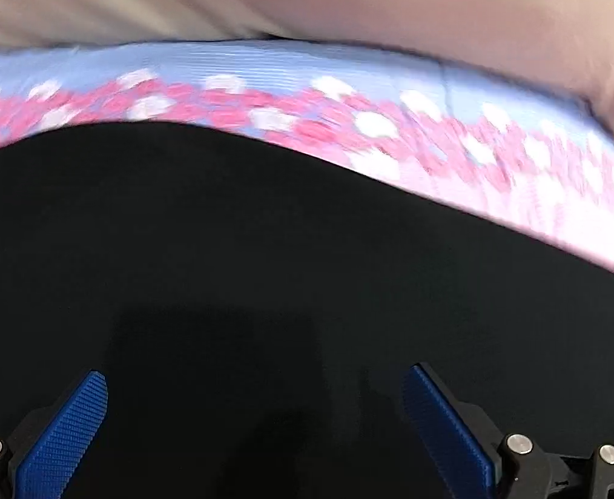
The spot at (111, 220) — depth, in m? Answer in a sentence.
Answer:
Its depth is about 0.179 meters.
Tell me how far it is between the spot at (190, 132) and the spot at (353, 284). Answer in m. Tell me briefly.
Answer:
Best guess: 0.142 meters.
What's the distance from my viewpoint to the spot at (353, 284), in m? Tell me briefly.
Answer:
0.183 meters or so.
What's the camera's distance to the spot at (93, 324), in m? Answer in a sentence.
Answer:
That's 0.147 meters.
